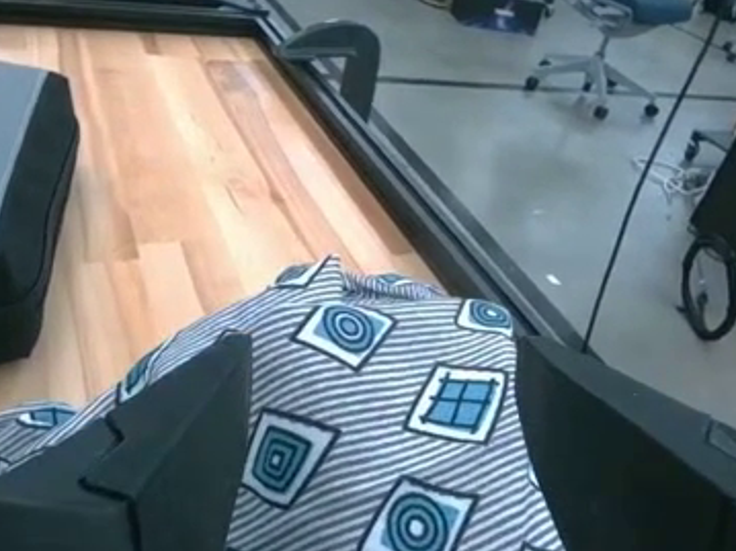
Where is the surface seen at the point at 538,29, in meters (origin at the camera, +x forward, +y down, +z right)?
(3.928, -1.464, 1.008)

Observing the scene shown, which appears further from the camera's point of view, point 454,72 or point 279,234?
point 454,72

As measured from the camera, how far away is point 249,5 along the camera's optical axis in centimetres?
63.6

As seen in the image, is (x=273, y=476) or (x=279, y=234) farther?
(x=279, y=234)

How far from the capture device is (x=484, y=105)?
2906 millimetres

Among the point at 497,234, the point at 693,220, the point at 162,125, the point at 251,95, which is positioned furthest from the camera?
the point at 693,220

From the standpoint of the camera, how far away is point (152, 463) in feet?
0.20

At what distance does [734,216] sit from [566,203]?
1.713 feet

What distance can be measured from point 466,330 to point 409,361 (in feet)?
0.07

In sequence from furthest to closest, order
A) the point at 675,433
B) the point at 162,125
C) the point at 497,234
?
the point at 497,234 > the point at 162,125 > the point at 675,433

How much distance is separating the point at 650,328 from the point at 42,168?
1815mm

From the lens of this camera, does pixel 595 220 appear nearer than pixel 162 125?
No

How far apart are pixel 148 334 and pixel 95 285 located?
0.04 metres

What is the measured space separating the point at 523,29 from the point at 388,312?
4072mm

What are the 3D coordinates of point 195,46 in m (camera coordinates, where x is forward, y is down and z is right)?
(0.575, -0.205, -0.154)

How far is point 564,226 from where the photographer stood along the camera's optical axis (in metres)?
2.19

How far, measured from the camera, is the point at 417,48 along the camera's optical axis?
3.35 metres

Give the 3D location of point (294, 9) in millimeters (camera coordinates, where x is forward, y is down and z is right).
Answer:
(3464, -1426, -396)

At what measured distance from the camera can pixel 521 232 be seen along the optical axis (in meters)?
2.09

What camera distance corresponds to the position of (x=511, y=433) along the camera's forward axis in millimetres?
137

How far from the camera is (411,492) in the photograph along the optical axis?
0.403 ft

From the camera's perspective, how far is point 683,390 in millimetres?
1666

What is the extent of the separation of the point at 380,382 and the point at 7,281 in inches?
6.48
